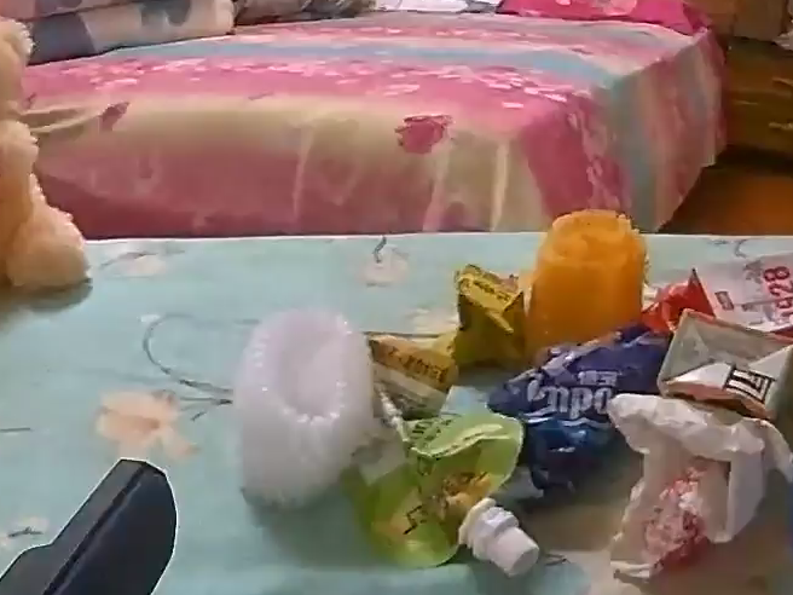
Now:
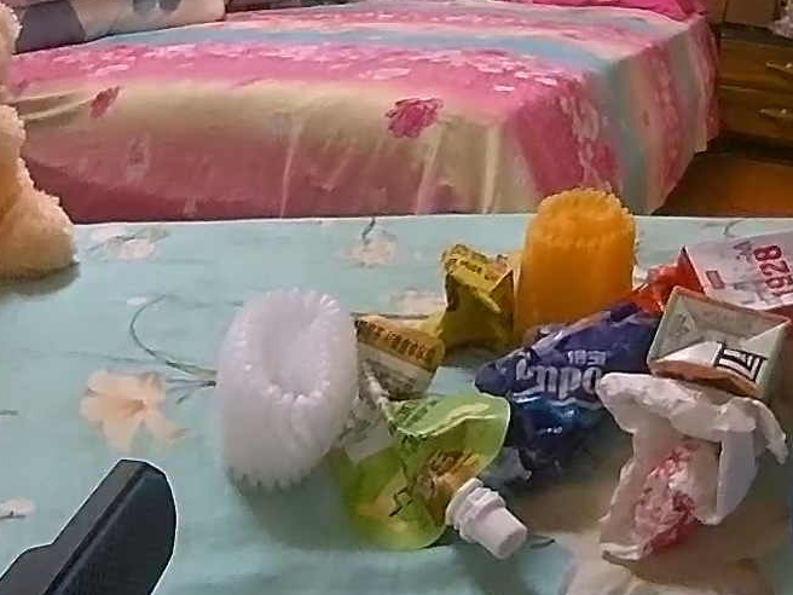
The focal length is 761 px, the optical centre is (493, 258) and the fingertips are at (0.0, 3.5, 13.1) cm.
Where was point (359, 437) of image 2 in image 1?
[374, 456]
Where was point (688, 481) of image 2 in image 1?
[698, 501]
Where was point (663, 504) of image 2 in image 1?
[673, 523]
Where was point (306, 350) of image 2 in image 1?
[322, 370]
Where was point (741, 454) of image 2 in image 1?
[750, 473]
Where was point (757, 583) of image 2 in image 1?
out of view
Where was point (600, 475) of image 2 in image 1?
[611, 495]
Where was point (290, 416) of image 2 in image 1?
[307, 436]
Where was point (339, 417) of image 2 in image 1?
[354, 437]
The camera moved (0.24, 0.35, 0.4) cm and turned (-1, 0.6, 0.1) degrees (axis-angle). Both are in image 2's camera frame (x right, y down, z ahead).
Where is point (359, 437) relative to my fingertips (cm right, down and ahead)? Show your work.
Same point in image 1: (374, 456)
Lens distortion: small
With the camera's turn undone = (374, 456) rotated by (1, -0.6, -0.1) degrees = (367, 442)
Parallax in x = 367 - 359 = 8 px, too small to triangulate
Estimated depth ≈ 30.0 cm
Right of the camera ≈ -5.5 cm
Down from the camera ≈ 7.3 cm
Offset = (right, down, depth) - fingertips = (-5.5, 7.3, 30.0) - (0.0, 3.5, 13.1) = (-5.5, 3.8, 16.9) cm
Would the fingertips close on that exact spot? no
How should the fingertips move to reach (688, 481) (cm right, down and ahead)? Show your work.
Same point in image 1: (698, 501)
Lens distortion: too large to triangulate
Estimated depth ≈ 26.1 cm
Right of the camera ≈ 7.1 cm
Down from the camera ≈ 8.1 cm
Offset = (right, down, depth) - fingertips = (7.1, 8.1, 26.1) - (0.0, 3.5, 13.1) = (7.1, 4.6, 13.0) cm
Would the fingertips close on that exact spot? no
